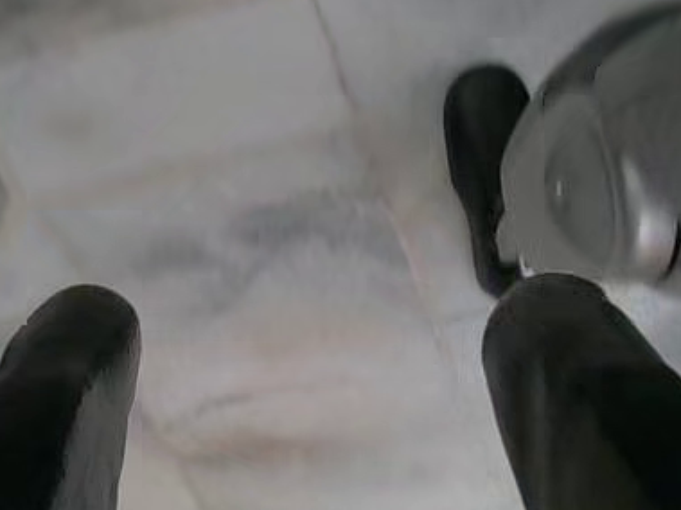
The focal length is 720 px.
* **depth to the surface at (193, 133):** 0.588 metres
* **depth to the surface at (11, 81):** 0.579 metres
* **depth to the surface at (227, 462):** 0.658 metres
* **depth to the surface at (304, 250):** 0.613 metres
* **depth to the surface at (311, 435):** 0.648 metres
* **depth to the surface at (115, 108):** 0.584 metres
